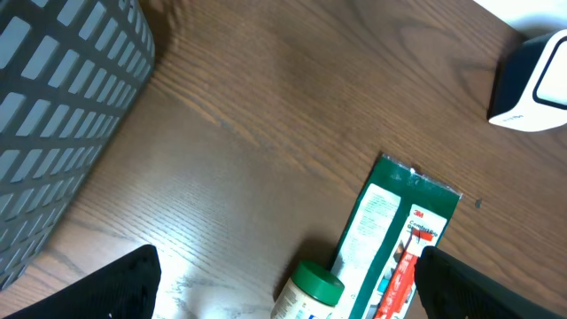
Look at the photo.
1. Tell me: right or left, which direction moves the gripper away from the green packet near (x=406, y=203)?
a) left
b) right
a
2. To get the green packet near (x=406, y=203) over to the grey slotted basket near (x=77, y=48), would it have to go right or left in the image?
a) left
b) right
a
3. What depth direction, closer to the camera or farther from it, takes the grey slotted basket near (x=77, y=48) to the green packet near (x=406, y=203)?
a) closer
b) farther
b
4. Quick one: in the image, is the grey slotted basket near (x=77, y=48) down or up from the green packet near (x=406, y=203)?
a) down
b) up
b
